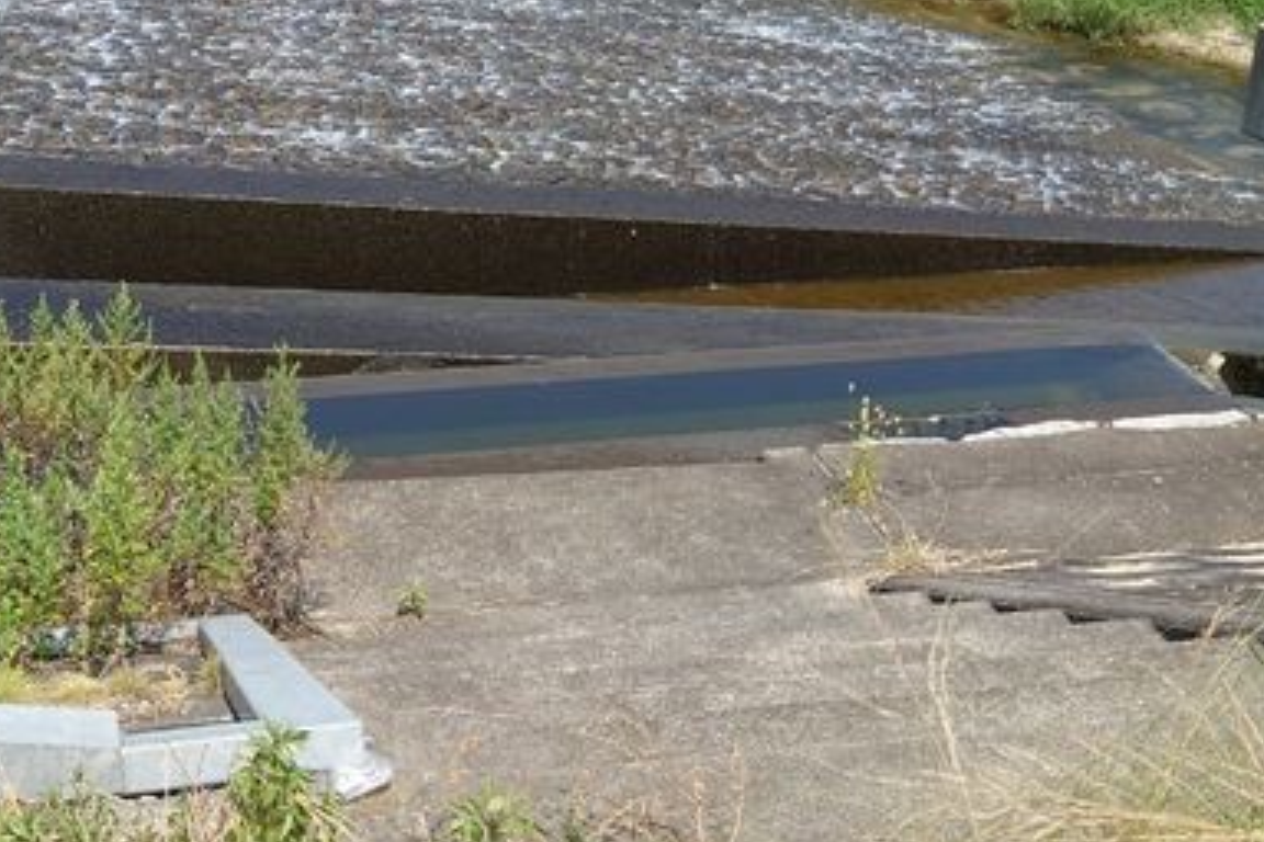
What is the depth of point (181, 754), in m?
3.45
